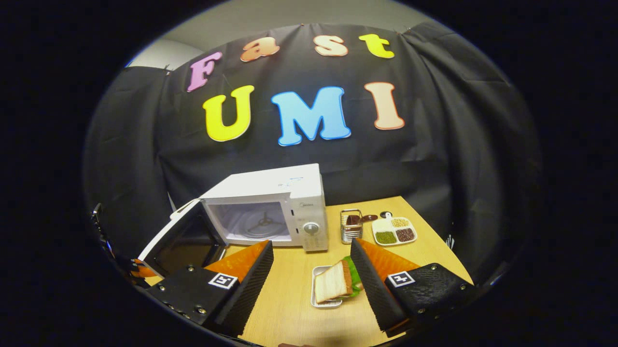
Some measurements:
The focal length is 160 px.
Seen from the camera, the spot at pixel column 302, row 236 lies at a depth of 428 millimeters.
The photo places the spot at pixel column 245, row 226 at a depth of 555 millimeters.
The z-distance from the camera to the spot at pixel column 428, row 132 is 614 millimeters.
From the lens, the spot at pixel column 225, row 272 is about 74 millimeters away.
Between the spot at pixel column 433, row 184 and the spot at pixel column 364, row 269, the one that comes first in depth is the spot at pixel column 364, row 269.
